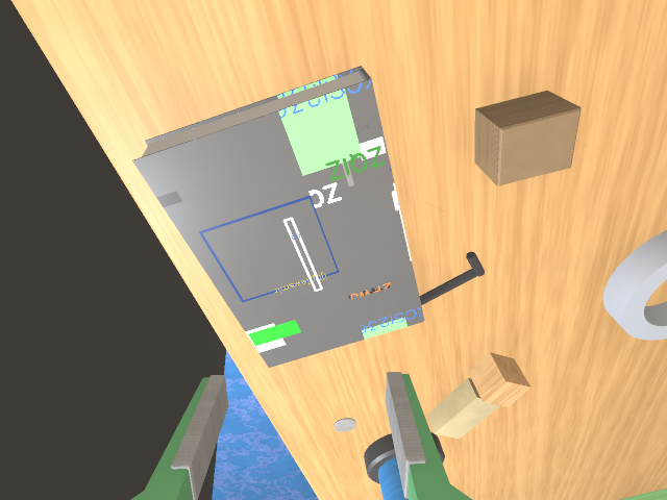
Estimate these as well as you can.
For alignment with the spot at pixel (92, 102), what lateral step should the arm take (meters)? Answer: Maybe 0.110 m left.
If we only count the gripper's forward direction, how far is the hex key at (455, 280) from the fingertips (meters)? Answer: Roughly 0.143 m.
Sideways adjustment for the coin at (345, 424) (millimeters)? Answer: 27 mm right.
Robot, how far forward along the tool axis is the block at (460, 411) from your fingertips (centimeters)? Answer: Something like 17.8 cm.
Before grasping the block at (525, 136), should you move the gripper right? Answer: Yes.
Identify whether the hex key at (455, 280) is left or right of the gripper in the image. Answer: right
